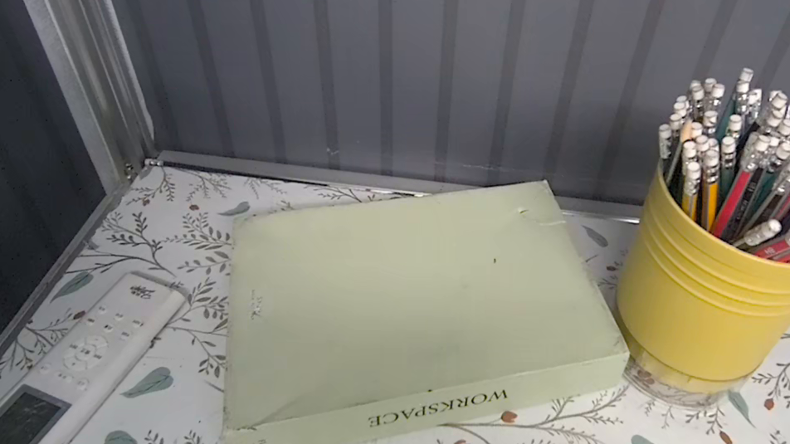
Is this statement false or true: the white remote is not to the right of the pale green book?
True
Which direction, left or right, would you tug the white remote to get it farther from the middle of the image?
Left
